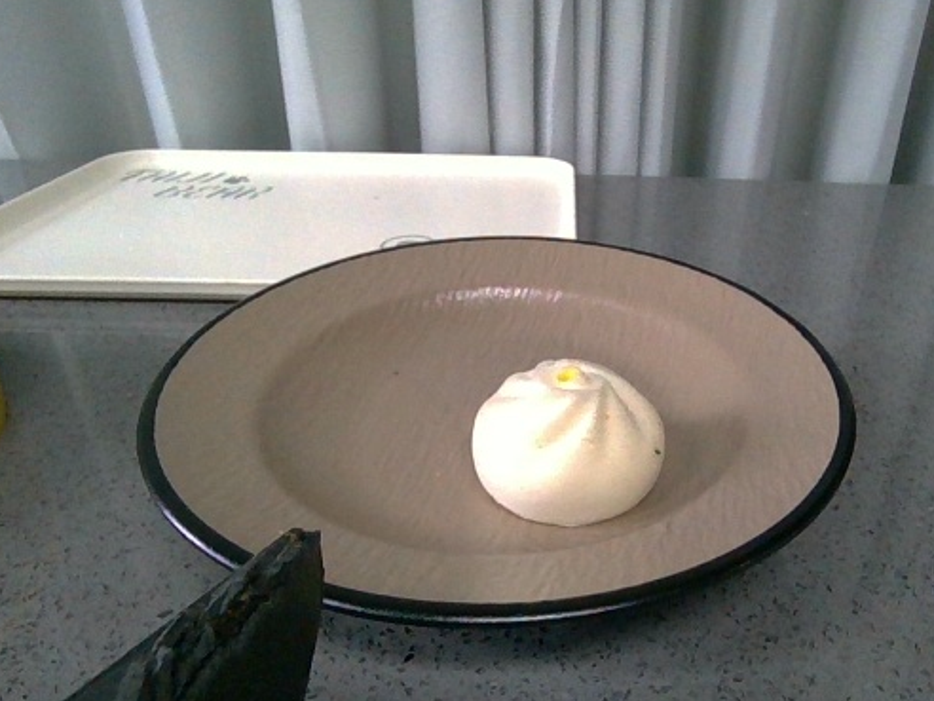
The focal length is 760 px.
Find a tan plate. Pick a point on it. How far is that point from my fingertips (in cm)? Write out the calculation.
Where the fingertips would meet: pixel (610, 553), depth ≈ 10.0 cm
Tan plate: pixel (316, 411), depth ≈ 26.1 cm
Ahead = object depth - fingertip depth = 26.1 - 10.0 = 16.1 cm
Right of the fingertips ≈ -8.9 cm
Down from the fingertips ≈ -1.3 cm
Straight-line distance = √(ahead² + right² + down²) = √(16.1² + (-8.9)² + (-1.3)²) = 18.4 cm
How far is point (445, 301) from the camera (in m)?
0.323
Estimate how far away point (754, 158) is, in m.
0.633
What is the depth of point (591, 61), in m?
0.589
